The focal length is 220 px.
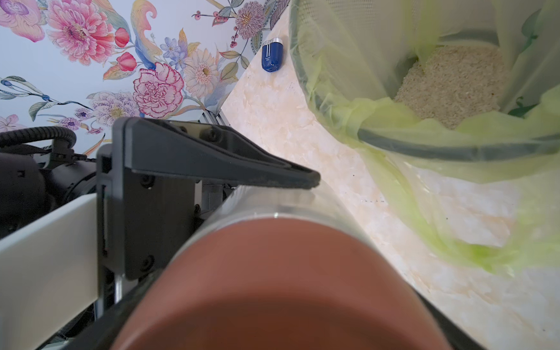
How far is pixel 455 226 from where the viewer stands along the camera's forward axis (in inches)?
12.71

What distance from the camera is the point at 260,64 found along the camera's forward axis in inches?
22.04

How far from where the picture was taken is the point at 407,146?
0.131 metres

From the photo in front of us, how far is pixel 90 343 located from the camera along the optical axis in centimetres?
6.0

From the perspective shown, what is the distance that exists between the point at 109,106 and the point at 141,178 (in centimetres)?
60.2

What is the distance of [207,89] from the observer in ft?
2.104

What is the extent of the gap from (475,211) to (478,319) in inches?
5.18

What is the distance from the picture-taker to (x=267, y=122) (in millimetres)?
533

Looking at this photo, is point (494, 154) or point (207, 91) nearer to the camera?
point (494, 154)

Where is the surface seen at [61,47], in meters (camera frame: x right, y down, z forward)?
(-0.441, -0.239, 0.401)

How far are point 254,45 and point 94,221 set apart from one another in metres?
0.644

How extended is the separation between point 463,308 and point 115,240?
1.370 feet

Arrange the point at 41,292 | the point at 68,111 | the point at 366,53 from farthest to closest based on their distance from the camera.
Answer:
the point at 68,111 > the point at 366,53 > the point at 41,292

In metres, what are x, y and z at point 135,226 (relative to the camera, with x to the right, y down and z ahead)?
(-0.064, 0.021, 0.094)

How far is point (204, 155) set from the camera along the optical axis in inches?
3.24

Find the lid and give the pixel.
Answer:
(269, 294)

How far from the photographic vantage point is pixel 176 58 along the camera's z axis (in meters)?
0.532

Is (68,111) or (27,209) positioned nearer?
(27,209)
